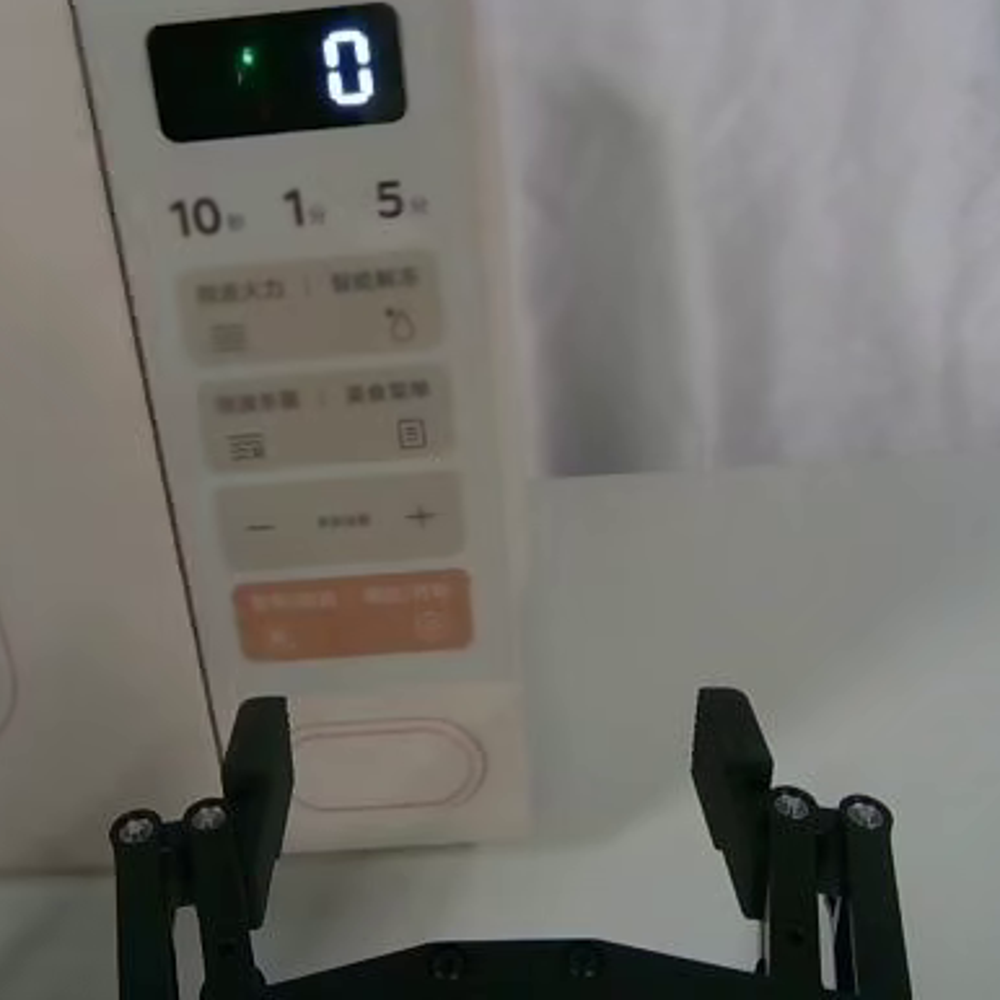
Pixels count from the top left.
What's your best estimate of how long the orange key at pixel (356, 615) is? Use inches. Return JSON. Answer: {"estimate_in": 2.3}
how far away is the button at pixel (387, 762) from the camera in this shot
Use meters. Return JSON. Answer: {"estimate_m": 0.268}
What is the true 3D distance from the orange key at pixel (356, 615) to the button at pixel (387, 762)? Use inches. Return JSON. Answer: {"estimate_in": 1.8}
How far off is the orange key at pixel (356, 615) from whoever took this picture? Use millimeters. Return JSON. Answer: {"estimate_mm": 252}
